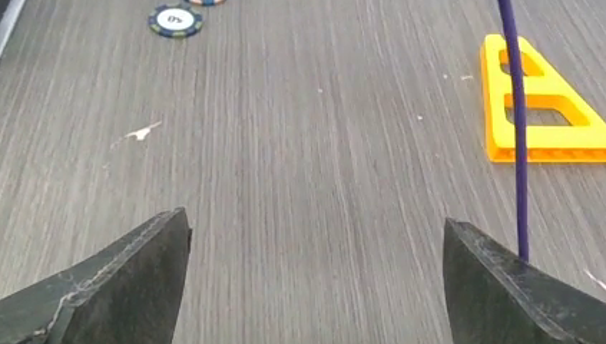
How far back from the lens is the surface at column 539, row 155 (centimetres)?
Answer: 41.4cm.
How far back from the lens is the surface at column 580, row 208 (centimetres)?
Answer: 39.6cm.
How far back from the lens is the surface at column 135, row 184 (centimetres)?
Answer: 36.5cm.
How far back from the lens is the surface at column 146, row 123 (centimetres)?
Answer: 39.8cm.
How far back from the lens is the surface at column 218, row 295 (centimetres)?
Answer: 32.3cm.
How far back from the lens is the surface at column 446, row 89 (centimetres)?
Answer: 46.0cm.
